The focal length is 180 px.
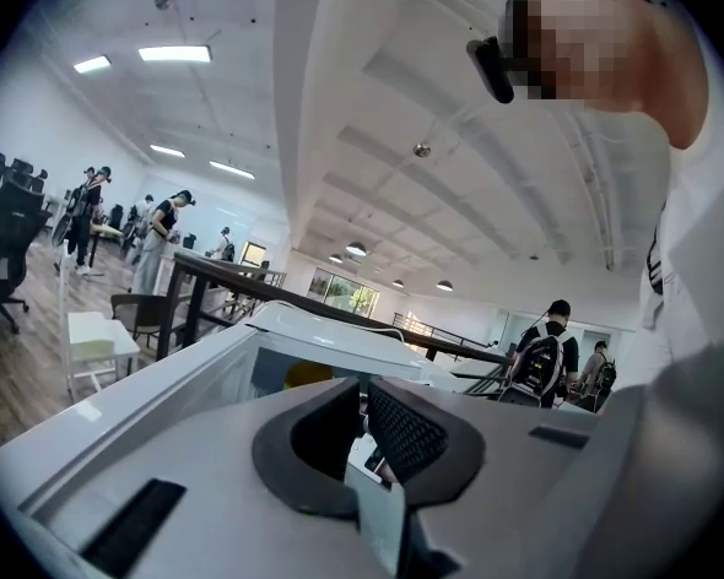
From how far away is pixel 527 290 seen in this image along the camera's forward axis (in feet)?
13.019

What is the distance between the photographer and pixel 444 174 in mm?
2992

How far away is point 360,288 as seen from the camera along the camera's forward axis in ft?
20.859

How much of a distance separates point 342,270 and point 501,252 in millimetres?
5061

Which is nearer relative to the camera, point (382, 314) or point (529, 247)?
point (529, 247)

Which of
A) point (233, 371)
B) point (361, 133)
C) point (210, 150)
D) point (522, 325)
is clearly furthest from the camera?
point (522, 325)

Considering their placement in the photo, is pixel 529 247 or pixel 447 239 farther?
pixel 447 239

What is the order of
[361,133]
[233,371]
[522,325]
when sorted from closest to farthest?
[233,371] < [361,133] < [522,325]

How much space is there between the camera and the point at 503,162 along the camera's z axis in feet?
6.578

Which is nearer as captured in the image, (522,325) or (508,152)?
(508,152)

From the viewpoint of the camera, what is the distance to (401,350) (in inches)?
19.34

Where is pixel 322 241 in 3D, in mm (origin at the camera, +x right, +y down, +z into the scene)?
(-1422, -1730, 6389)

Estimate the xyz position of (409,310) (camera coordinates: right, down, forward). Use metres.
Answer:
(1.703, 0.779, 6.536)

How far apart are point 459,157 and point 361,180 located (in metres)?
2.328

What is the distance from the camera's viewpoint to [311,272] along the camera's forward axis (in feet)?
20.059

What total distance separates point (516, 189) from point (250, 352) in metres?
3.809

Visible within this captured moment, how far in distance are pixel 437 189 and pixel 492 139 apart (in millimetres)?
1609

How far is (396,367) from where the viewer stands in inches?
13.89

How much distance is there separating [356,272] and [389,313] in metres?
1.909

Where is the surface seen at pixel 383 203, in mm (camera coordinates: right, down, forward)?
(571, -2304, 4624)

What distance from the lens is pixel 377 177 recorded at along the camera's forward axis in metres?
3.758

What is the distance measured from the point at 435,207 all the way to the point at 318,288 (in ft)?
13.957

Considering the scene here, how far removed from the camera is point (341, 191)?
14.882 ft
